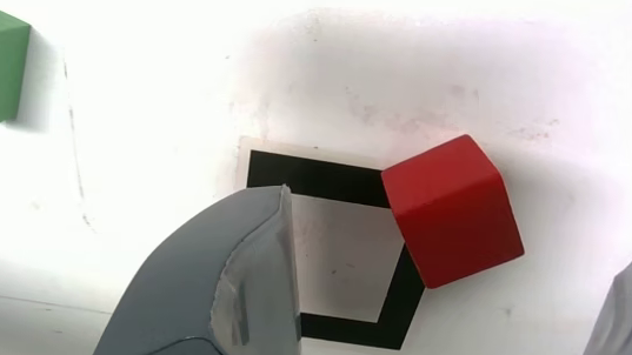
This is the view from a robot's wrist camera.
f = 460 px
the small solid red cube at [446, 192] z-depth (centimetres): 16.9
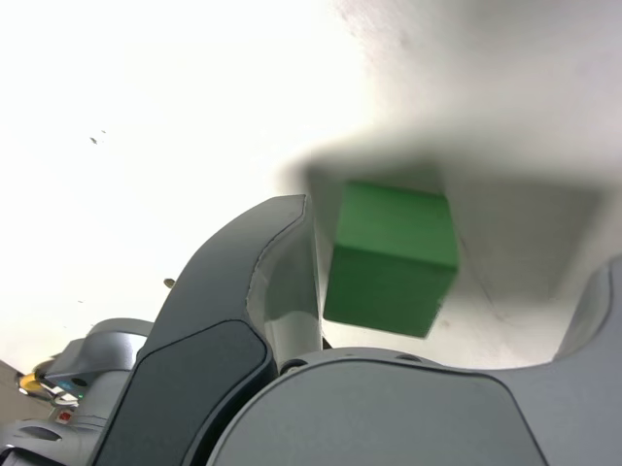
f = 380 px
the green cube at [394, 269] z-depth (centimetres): 11.7
